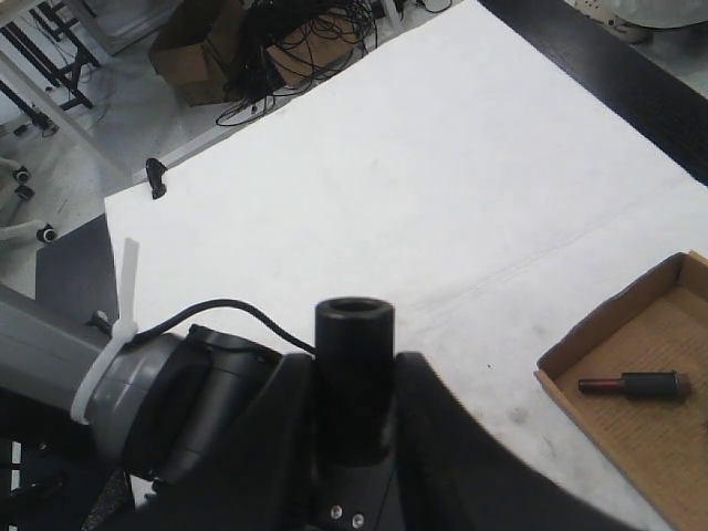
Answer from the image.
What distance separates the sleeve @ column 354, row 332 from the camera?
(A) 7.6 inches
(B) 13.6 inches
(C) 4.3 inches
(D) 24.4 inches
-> C
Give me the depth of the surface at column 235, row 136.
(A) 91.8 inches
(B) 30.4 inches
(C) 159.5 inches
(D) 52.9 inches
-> B
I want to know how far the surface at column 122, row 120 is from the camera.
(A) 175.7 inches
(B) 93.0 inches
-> B
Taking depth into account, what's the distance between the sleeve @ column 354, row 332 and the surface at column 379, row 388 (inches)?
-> 0.5 inches
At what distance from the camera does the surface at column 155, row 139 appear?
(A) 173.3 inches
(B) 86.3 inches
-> B
